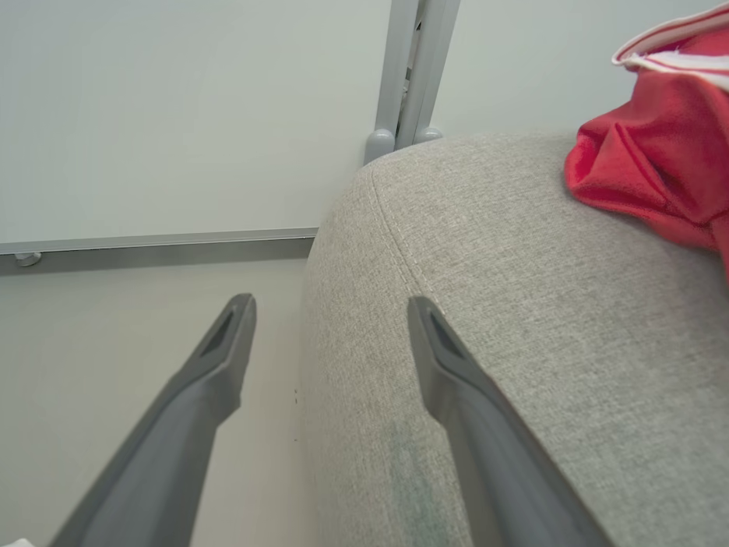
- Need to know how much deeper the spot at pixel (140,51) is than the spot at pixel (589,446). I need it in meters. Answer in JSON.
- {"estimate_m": 0.264}
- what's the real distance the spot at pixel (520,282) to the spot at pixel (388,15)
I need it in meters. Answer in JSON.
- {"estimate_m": 0.398}
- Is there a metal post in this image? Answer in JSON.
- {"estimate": true}
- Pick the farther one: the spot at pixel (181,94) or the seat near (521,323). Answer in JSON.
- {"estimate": "spot at pixel (181,94)"}
